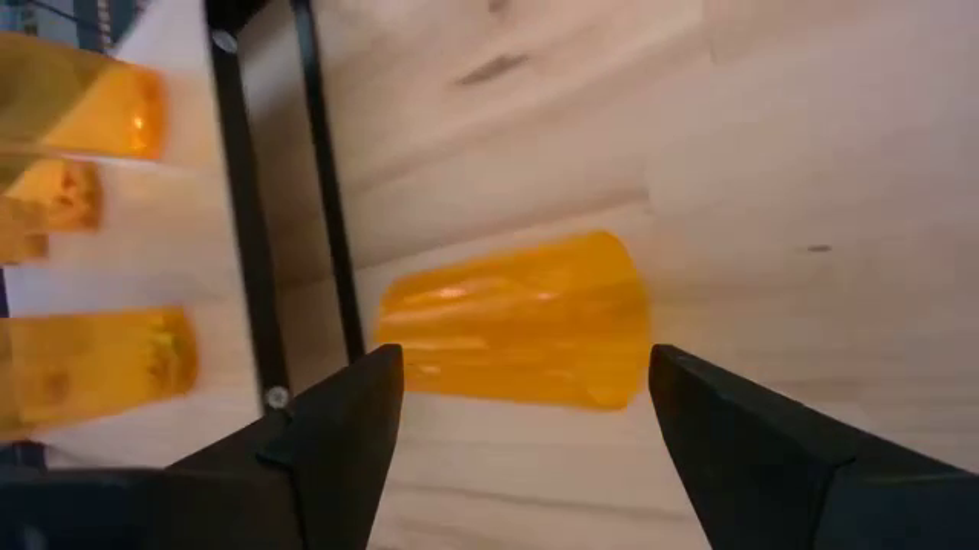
I'm aiming for the bottle seen at <94, 364>: left or right from here? Reply in plain English. -> Left, no doubt.
Advance the TCP 80 millimetres along its approach direction: would it remain short of the bottle seen at <94, 364>? Return a boolean. -> False
